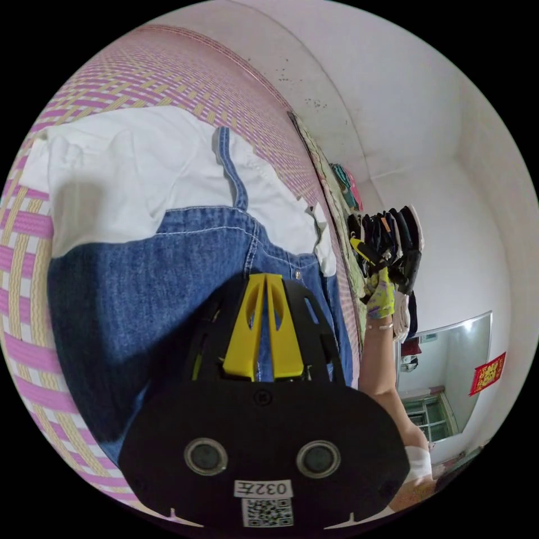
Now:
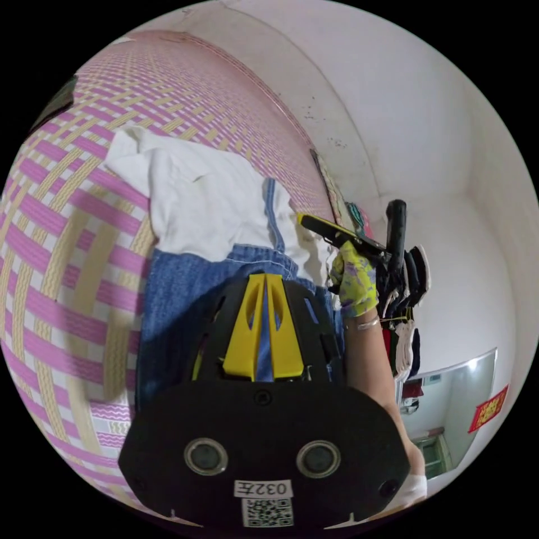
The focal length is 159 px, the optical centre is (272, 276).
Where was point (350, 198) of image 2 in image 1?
[334, 159]
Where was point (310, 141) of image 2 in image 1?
[286, 103]
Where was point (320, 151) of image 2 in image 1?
[299, 113]
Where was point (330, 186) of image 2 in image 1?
[312, 147]
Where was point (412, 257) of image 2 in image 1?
[403, 217]
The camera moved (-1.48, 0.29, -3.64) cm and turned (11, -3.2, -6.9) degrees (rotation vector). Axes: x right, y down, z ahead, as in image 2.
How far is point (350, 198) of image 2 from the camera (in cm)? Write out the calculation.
In image 1: (334, 159)
Lens distortion: too large to triangulate
Depth by eye ~ 167.5 cm
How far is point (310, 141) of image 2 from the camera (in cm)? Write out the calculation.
In image 1: (286, 103)
Lens distortion: too large to triangulate
Depth by eye ~ 112.7 cm
